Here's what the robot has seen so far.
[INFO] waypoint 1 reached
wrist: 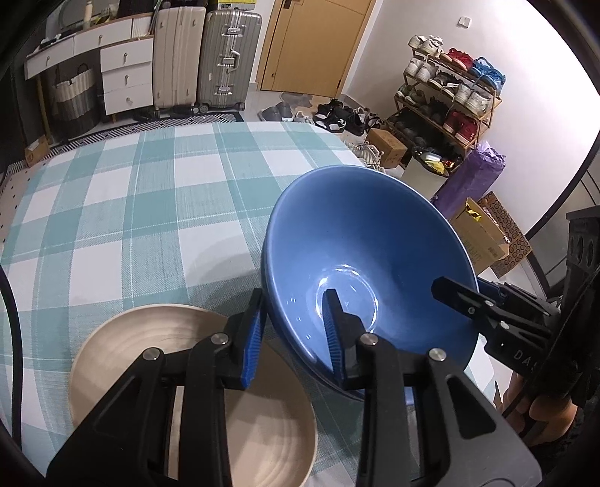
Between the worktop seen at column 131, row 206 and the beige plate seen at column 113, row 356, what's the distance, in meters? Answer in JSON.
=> {"result_m": 0.24}
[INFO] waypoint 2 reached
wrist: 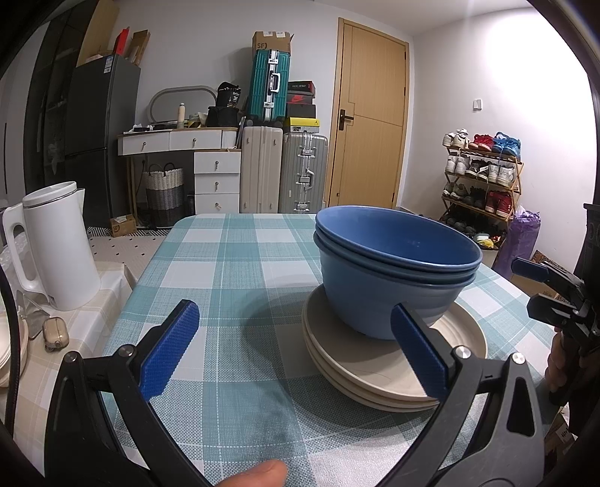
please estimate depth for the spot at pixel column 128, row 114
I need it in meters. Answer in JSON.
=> {"result_m": 1.70}
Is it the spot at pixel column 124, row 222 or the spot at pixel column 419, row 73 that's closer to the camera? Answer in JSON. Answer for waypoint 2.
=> {"result": "spot at pixel column 124, row 222"}
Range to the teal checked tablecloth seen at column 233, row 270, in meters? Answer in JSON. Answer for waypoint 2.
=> {"result_m": 0.42}
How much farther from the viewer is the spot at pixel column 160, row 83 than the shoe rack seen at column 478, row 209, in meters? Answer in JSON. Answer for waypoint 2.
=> {"result_m": 0.28}
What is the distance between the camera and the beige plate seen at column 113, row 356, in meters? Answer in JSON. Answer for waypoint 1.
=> {"result_m": 0.15}
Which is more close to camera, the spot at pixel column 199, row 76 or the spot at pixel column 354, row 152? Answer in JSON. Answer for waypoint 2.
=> {"result": "spot at pixel column 199, row 76"}
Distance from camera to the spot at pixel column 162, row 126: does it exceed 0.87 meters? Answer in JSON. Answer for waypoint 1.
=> {"result": true}
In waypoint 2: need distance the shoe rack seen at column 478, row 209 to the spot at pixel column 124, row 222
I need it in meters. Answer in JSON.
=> {"result_m": 3.34}
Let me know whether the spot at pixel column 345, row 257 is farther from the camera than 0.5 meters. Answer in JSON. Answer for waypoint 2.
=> {"result": false}
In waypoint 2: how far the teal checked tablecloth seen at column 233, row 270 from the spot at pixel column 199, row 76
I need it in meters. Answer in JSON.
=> {"result_m": 2.61}
